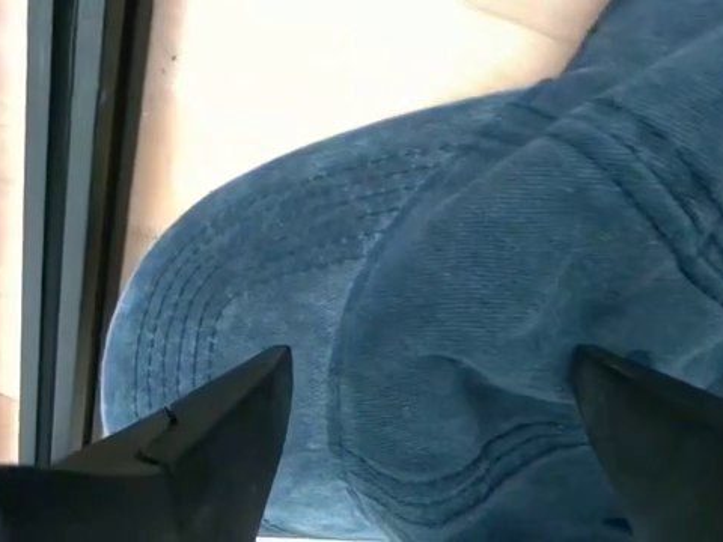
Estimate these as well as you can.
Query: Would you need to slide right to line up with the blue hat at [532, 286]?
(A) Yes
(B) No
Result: A
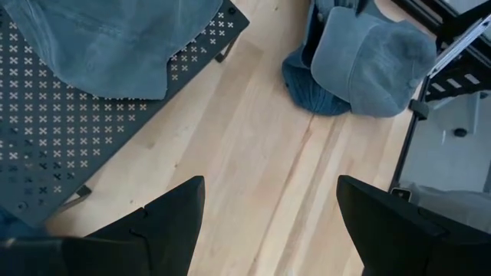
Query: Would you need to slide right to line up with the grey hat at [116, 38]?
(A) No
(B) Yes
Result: A
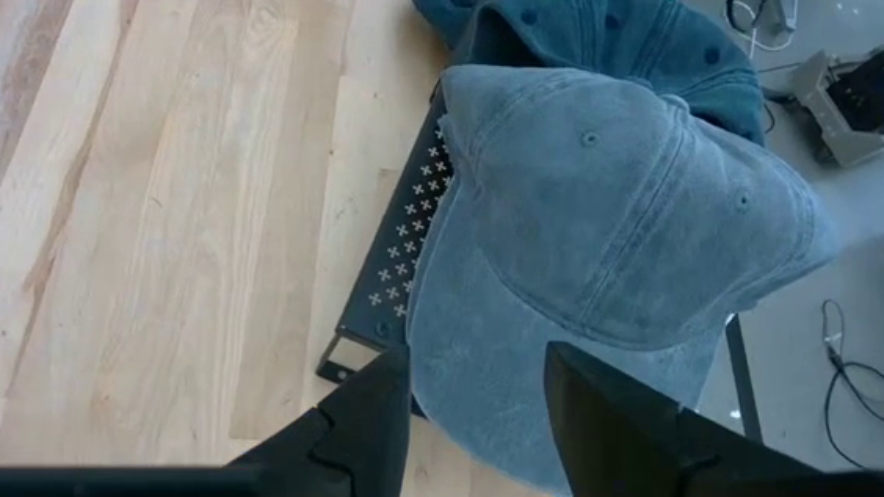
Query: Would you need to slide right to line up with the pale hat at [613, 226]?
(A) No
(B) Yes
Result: B
